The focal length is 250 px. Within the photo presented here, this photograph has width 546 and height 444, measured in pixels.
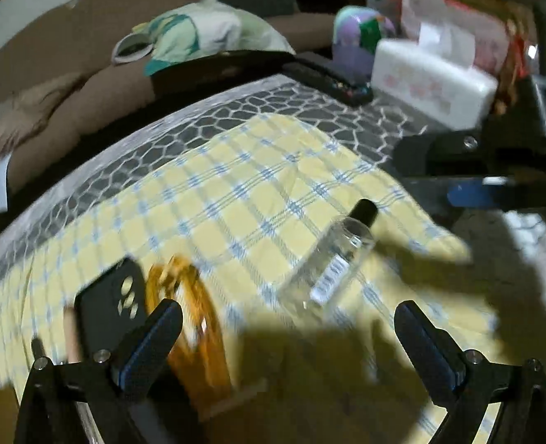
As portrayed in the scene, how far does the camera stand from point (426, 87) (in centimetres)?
23.9

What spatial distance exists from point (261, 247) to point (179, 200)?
0.316 ft

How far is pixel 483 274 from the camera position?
14.9 cm

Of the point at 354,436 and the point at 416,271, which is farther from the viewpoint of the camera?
the point at 416,271

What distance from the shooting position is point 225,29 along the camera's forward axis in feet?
1.92

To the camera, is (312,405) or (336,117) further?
(336,117)

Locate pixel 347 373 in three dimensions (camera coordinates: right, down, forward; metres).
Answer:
(0.043, 0.089, 0.127)

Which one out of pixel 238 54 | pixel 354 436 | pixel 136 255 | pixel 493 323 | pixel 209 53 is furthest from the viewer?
pixel 238 54

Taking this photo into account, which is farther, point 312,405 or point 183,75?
point 183,75

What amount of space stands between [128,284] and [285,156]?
0.19 meters

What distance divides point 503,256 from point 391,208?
12.0cm

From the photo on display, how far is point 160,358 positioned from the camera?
0.266 feet

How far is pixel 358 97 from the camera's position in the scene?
1.007 ft

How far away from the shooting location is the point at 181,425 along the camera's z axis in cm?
11.3

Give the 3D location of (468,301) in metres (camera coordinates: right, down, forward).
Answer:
(0.142, 0.058, 0.139)

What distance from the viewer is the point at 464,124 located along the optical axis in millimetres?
225

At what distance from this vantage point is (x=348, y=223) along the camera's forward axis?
166mm

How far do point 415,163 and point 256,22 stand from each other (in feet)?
2.71

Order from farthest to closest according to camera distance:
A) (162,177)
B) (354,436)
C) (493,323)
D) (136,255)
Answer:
(162,177), (136,255), (493,323), (354,436)

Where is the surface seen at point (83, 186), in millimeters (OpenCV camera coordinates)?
(-255, -49, 270)

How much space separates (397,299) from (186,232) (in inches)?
6.63

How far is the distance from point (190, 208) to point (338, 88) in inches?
10.30

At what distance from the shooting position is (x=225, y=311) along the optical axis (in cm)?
16.0
